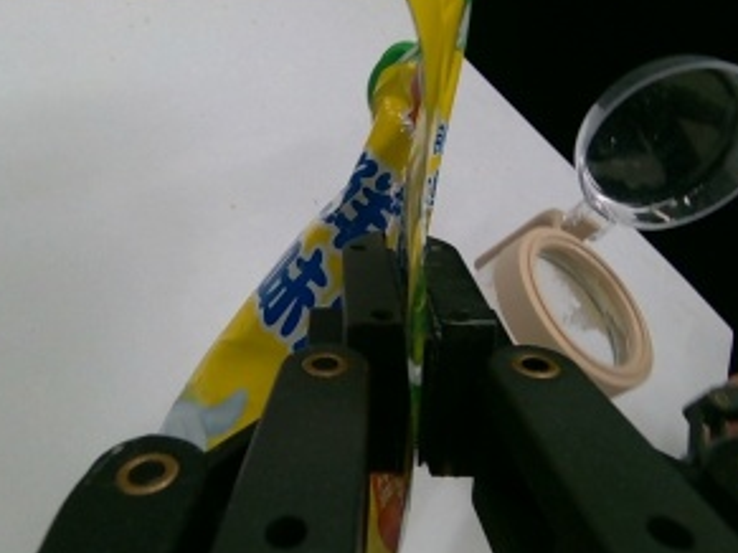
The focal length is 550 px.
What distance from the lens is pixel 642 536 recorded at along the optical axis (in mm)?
49

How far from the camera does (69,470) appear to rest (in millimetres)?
182

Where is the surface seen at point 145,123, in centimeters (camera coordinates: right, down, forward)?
(-11.8, -8.1, 28.2)

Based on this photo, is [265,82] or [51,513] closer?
[51,513]

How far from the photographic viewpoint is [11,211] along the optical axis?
0.714ft

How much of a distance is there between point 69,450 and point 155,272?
0.273ft

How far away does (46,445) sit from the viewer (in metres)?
0.183

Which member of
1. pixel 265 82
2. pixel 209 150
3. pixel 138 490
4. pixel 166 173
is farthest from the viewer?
pixel 265 82

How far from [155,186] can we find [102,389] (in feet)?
0.352

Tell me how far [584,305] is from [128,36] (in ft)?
0.956

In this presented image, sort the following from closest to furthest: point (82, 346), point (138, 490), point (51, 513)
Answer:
point (138, 490)
point (51, 513)
point (82, 346)

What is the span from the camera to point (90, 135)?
0.847 feet

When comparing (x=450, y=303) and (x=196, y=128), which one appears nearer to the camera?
(x=450, y=303)

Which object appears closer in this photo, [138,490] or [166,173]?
[138,490]

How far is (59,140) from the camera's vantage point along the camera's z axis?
24.8 cm

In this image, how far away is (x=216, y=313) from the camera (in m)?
0.247

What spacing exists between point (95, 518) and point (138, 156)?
0.251 meters

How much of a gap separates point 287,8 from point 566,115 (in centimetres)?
41.6

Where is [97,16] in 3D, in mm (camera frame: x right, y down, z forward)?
(-156, -149, 303)

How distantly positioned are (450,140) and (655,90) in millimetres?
213

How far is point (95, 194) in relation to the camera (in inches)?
9.59

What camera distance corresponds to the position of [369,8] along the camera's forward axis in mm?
487

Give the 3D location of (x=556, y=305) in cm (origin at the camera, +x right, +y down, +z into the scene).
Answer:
(9.2, 1.4, 27.6)
